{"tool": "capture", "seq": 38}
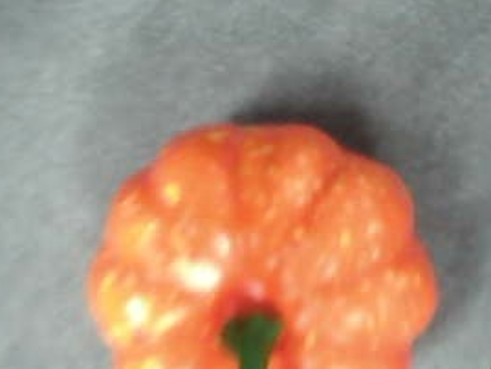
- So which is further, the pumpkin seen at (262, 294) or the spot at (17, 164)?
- the spot at (17, 164)
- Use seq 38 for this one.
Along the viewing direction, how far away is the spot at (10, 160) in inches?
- 9.5 inches
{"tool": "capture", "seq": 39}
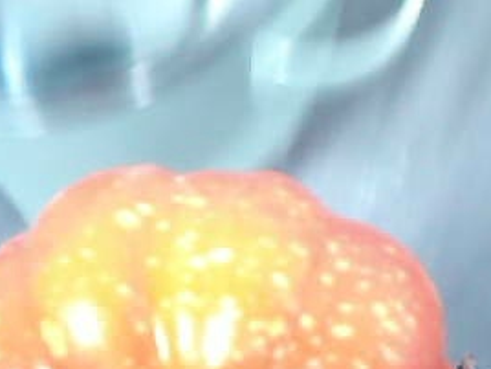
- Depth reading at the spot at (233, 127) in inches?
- 11.8 inches
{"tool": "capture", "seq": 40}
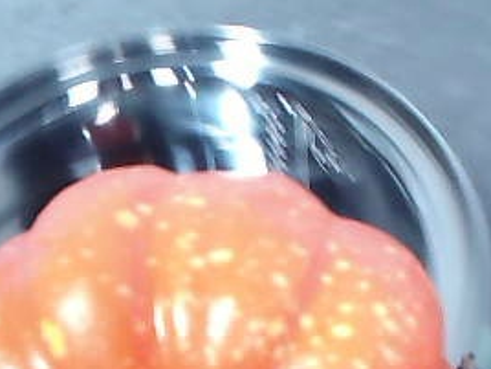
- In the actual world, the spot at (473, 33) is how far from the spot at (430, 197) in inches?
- 11.1 inches
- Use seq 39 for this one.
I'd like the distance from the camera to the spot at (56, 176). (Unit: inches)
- 10.8 inches
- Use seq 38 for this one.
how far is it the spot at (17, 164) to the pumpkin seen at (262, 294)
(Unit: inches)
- 3.9 inches
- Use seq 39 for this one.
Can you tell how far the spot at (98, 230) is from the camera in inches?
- 4.3 inches
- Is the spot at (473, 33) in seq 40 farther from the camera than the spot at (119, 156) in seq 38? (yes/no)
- yes
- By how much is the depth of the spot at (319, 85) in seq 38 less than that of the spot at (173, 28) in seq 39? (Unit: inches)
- 6.2 inches
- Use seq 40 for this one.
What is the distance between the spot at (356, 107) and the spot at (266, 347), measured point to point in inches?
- 9.7 inches
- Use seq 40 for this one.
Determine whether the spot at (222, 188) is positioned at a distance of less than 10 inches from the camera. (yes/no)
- yes
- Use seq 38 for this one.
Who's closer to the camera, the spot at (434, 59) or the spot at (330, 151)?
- the spot at (330, 151)
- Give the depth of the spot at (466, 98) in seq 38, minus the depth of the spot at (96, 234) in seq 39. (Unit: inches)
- 4.7 inches
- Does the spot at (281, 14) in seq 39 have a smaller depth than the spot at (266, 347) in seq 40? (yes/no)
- no
